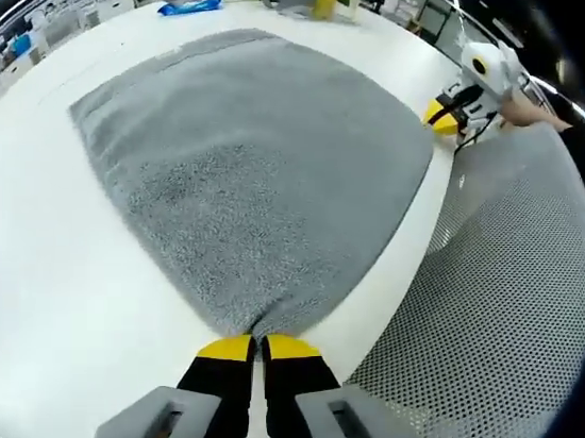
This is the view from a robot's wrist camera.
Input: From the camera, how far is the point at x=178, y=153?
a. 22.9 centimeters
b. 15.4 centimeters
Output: b
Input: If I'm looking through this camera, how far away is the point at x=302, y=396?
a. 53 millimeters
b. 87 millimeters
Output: a
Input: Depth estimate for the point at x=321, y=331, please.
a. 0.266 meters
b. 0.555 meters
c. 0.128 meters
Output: c
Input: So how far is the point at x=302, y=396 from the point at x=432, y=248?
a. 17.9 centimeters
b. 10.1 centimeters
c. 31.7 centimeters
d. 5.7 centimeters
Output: a
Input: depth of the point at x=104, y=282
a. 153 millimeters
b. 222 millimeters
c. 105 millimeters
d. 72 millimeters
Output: c
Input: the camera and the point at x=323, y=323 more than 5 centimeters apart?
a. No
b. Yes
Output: b
